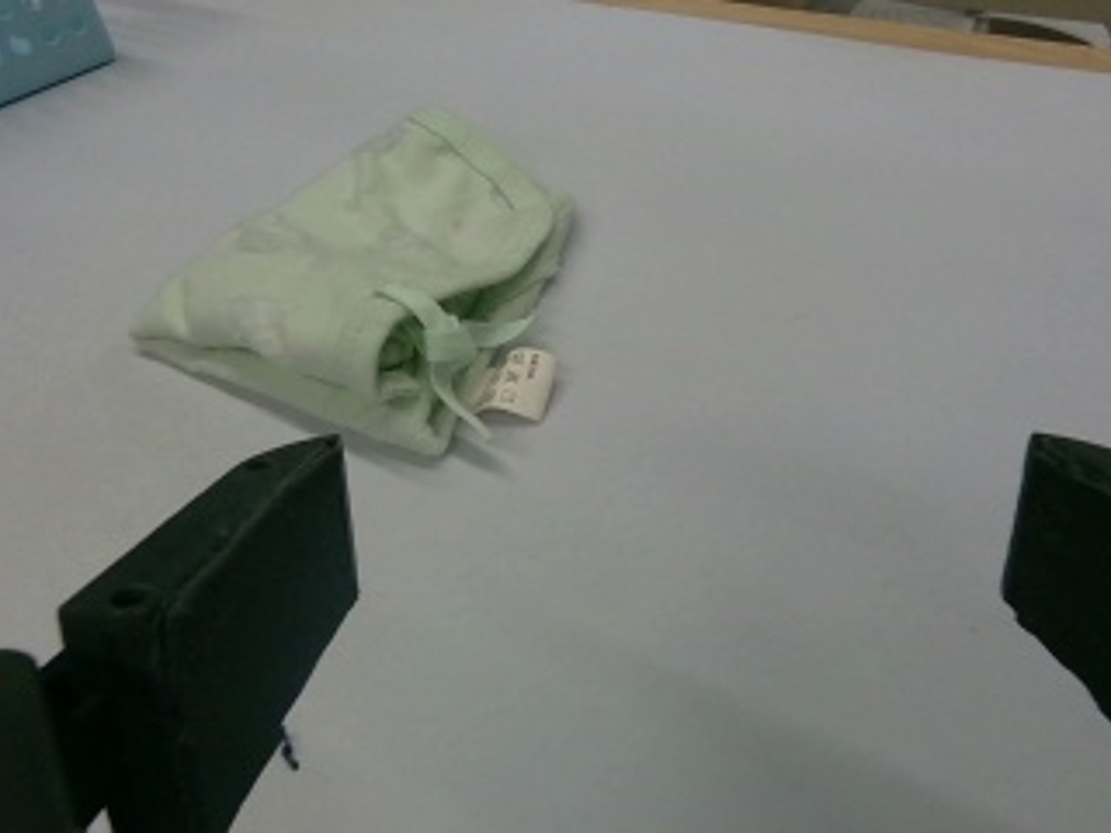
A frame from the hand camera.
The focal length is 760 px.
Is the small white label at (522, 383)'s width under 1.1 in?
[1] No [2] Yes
[2] Yes
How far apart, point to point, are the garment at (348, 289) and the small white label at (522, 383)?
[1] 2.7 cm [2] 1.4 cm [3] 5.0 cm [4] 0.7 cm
[3] 5.0 cm
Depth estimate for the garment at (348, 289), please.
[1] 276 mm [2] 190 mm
[2] 190 mm
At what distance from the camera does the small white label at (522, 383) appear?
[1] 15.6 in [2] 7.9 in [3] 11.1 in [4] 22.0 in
[2] 7.9 in
